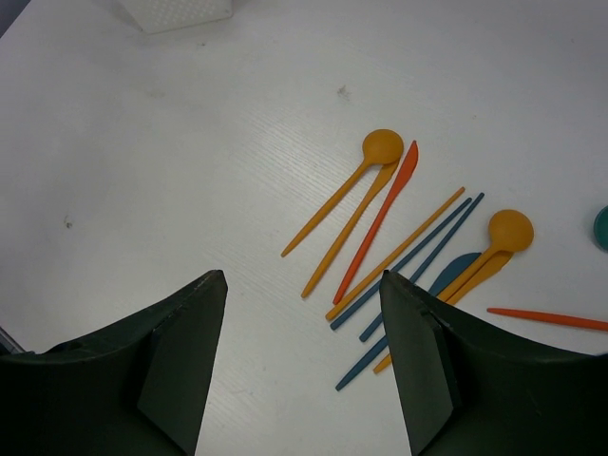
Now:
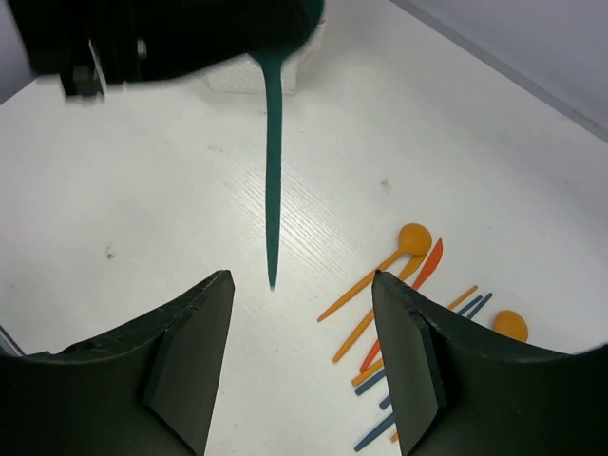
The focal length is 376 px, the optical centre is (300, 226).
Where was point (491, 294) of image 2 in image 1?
[483, 193]
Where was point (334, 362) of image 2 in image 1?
[304, 297]
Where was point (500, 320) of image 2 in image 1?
[496, 222]
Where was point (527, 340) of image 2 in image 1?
[533, 245]
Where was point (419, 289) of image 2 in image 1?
[394, 203]
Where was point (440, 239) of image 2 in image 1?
[414, 142]
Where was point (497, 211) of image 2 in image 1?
[482, 95]
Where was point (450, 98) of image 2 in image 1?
out of view
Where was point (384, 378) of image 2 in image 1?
[362, 308]
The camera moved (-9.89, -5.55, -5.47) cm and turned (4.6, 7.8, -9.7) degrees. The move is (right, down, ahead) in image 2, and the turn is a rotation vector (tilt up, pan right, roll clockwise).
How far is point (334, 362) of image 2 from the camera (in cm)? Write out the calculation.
Same point in image 1: (304, 297)
Lens distortion: small
Without the rotation = (304, 297) rotated by (-4.6, -7.8, 9.7) degrees = (237, 325)
Disparity in x = 237 - 334 = -97 px
Pixels from centre = 237 - 300 = -63 px
Depth = (focal length · move right - pixels from centre · move ahead) / disparity = (376 · (-9.89) - (-63) · (-5.47)) / (-97) = (-3718.64 - 344.61) / (-97) = -4063.25 / (-97) = 41.9 cm
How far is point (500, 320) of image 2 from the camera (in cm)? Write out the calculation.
Same point in image 1: (496, 222)
Lens distortion: small
Without the rotation = (496, 222) rotated by (-4.6, -7.8, 9.7) degrees = (431, 279)
Disparity in x = 431 - 500 = -69 px
Pixels from centre = 431 - 300 = 131 px
Depth = (focal length · move right - pixels from centre · move ahead) / disparity = (376 · (-9.89) - 131 · (-5.47)) / (-69) = (-3718.64 - (-716.57)) / (-69) = -3002.07 / (-69) = 43.5 cm
